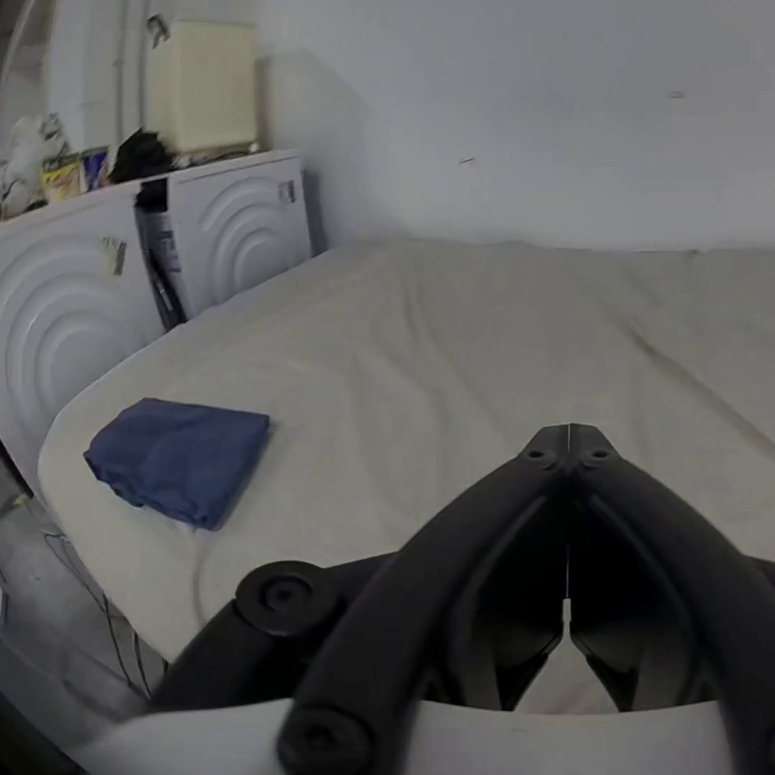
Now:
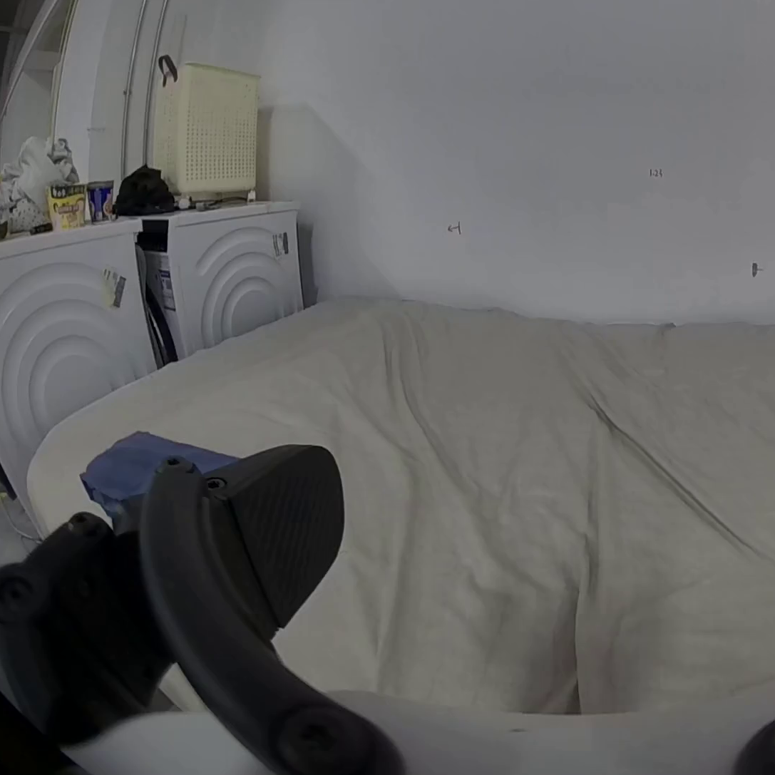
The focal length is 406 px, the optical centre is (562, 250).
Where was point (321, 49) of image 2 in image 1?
out of view
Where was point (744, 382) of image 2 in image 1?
out of view
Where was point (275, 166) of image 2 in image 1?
[276, 115]
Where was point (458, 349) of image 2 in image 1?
[479, 282]
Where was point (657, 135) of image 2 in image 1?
[675, 57]
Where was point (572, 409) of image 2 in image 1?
[606, 335]
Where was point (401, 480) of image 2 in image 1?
[431, 420]
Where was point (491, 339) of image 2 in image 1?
[513, 271]
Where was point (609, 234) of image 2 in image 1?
[629, 160]
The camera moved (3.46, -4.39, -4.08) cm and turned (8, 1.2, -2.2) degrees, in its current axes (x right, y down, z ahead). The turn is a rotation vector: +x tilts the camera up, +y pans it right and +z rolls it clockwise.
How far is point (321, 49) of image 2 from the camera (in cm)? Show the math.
Same point in image 1: out of view, so can't triangulate
Depth ≈ 129.1 cm
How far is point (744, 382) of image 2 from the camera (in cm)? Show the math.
Same point in image 1: out of view, so can't triangulate
Depth ≈ 78.7 cm
